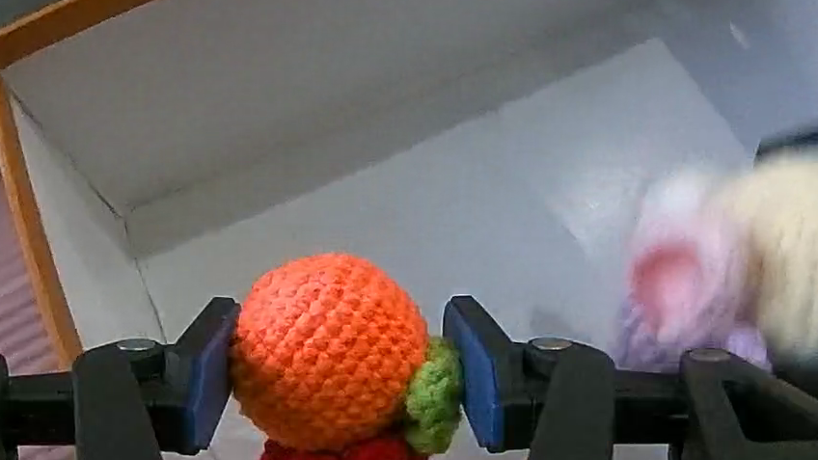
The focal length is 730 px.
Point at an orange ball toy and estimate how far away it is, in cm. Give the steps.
Pixel: (331, 341)
Edge pixels: (284, 443), (365, 261)
Size in the image = sqrt((365 - 284)^2 + (443 - 261)^2) = 199 px
Physical size: about 3.6 cm
Depth = focal length * physical size / size in the image = 730 * 3.6 / 199 = 13.2 cm
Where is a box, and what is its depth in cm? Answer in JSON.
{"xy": [443, 71], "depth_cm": 24.0}
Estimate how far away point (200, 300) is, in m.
0.220
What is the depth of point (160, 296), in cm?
22.1
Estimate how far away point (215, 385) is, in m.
0.113
